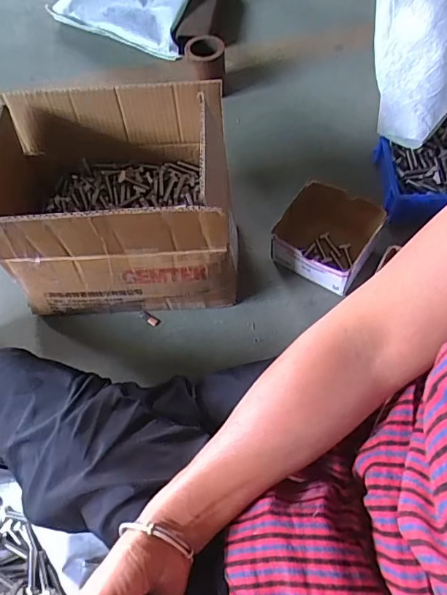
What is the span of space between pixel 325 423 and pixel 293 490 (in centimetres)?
8.3

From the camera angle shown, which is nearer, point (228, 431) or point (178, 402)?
point (228, 431)

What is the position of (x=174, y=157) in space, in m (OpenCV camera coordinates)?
(-0.083, -0.240, 0.813)

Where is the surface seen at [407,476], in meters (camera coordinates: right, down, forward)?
(0.115, 0.112, 0.296)

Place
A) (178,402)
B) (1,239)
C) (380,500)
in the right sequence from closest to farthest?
(380,500)
(178,402)
(1,239)

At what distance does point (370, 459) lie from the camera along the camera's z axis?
0.357 metres

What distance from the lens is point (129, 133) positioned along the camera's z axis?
2.480 ft

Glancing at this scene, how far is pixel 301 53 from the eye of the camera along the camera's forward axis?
1128mm

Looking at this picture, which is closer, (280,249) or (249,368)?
(249,368)

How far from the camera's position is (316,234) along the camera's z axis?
0.833m

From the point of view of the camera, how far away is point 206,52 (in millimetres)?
965

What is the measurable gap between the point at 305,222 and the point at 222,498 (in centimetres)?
55.2

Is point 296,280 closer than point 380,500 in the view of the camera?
No

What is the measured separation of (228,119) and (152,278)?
19.29 inches

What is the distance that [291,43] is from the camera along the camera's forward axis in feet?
3.716

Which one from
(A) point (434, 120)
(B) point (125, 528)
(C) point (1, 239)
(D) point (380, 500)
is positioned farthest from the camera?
(A) point (434, 120)

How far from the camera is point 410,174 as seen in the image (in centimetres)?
83.3

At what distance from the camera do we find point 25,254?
2.187 feet

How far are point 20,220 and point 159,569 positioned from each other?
0.422m

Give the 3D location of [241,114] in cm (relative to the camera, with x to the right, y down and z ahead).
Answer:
(3.9, -40.3, 104.5)

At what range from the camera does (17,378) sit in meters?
0.559

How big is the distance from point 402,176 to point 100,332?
58.9 cm

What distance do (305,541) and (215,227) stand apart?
1.240 feet
